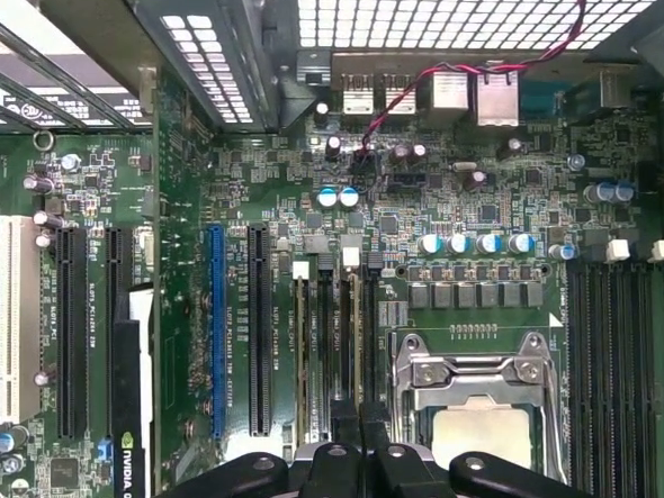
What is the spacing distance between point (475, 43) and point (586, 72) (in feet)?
0.185

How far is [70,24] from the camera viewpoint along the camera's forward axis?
0.348 feet

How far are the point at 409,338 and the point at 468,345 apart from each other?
0.028 m

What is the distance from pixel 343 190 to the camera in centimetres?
19.2

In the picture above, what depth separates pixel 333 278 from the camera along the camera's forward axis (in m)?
0.196

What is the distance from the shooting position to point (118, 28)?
10.8cm

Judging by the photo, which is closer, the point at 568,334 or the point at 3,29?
the point at 3,29

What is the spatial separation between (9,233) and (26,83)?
6.7cm

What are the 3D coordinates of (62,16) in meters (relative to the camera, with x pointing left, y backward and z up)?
(0.063, -0.103, 0.055)

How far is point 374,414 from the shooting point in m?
0.141

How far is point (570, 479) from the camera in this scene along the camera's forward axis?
19.9 cm

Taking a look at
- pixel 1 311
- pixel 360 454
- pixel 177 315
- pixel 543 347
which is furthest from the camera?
pixel 543 347

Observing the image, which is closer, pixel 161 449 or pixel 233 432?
pixel 161 449

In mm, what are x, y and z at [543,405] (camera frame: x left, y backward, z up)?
(-94, -197, -70)

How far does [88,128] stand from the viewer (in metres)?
0.194

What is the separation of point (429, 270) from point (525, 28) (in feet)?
0.331

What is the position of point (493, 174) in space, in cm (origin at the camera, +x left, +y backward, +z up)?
(-7.4, -20.3, 3.4)

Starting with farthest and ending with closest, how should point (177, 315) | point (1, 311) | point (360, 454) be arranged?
point (1, 311)
point (177, 315)
point (360, 454)

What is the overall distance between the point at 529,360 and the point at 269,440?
0.120 m

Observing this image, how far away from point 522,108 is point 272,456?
180 millimetres

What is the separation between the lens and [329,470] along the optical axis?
9.9 centimetres

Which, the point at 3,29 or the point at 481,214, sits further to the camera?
the point at 481,214

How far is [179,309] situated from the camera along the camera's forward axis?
0.472 ft
